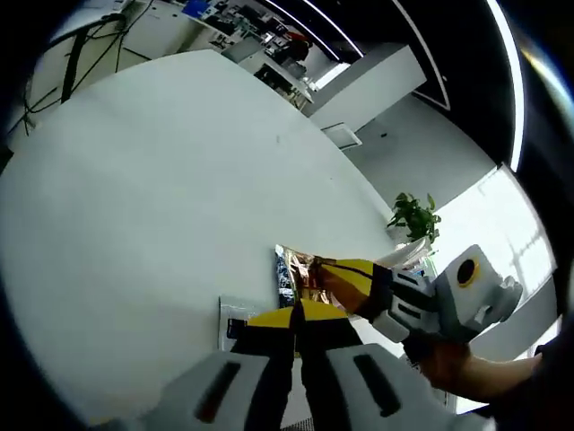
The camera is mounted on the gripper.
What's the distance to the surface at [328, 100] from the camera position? ~239 cm
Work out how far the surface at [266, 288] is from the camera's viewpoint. ~23 cm
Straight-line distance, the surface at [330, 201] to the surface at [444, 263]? ~228 cm
